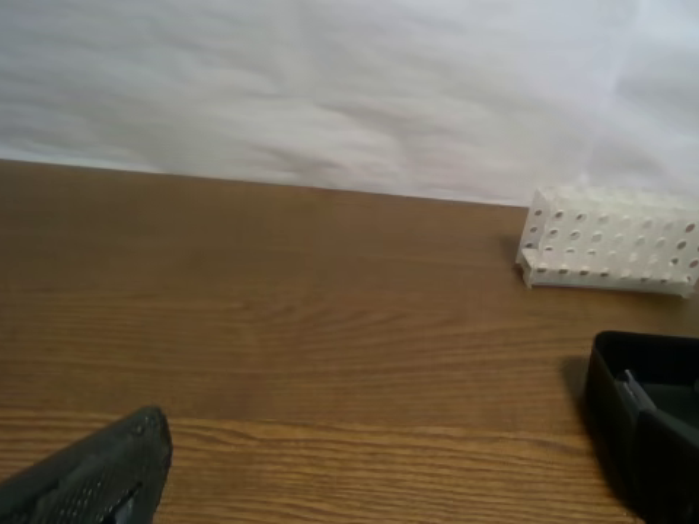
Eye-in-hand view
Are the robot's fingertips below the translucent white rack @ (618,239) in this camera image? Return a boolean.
true
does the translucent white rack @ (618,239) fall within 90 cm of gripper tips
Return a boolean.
true
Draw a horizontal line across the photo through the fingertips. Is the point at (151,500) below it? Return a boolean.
true
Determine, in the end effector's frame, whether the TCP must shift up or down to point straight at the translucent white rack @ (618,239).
down
